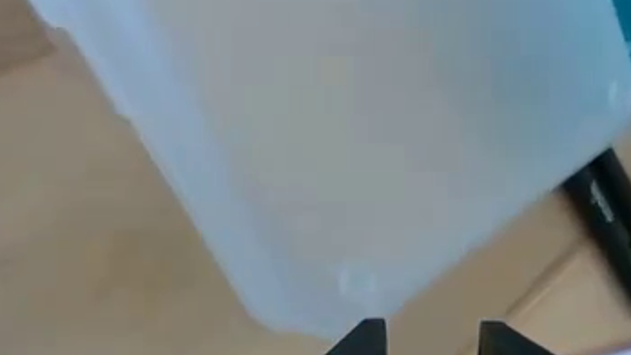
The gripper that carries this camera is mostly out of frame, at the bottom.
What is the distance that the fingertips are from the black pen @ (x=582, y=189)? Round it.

15 cm.

